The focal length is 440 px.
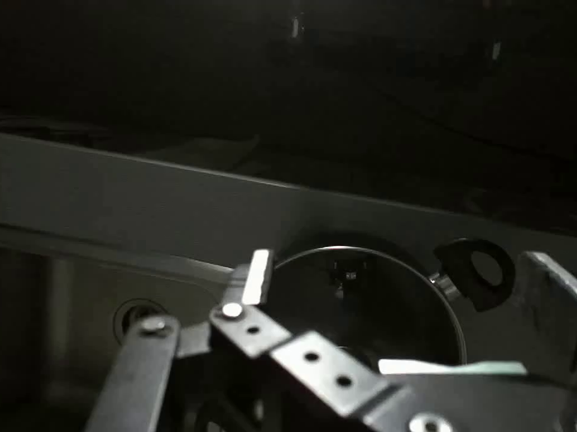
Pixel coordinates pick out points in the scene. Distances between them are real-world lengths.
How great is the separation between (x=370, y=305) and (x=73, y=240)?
0.403 metres

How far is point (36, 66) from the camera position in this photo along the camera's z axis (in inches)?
44.34

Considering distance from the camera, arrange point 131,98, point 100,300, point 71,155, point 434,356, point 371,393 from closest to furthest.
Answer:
point 371,393, point 434,356, point 71,155, point 100,300, point 131,98

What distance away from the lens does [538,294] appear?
0.463 feet

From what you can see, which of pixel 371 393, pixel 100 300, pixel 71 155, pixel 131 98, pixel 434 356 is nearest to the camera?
pixel 371 393

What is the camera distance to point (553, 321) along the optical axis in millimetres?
132

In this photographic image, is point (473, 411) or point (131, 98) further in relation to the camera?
point (131, 98)

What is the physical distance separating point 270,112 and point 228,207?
0.557 metres

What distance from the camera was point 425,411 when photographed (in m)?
0.075

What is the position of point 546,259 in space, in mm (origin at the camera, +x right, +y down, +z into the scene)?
(87, 15, 144)

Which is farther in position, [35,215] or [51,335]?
[51,335]

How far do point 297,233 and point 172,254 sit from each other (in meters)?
0.170

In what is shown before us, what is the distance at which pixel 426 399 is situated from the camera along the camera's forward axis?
3.15 inches

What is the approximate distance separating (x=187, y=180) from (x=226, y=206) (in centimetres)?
5.9

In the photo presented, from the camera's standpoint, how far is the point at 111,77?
43.37 inches

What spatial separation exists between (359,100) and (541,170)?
1.547 feet

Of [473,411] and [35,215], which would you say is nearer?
[473,411]

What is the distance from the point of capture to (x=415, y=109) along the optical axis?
1034mm

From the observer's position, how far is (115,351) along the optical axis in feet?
2.923

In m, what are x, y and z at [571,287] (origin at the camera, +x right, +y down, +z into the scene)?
(0.084, 0.021, 0.126)

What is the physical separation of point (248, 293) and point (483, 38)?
1.455 ft

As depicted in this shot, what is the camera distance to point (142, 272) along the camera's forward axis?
60.4 centimetres

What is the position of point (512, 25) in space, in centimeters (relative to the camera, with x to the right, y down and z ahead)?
(23.5, -20.0, 45.1)
